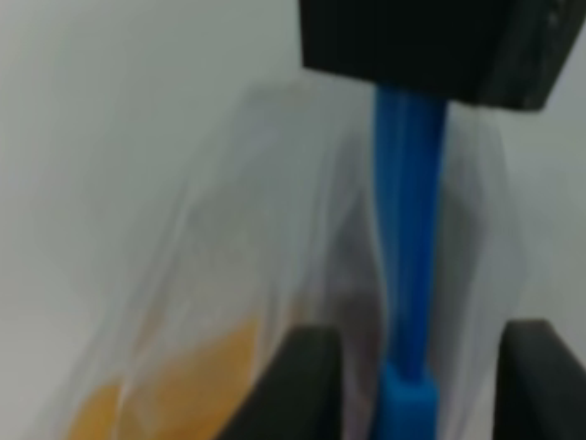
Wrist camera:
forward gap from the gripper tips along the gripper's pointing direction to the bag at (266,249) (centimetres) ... 21.2
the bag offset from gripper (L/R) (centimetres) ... 4.8 left
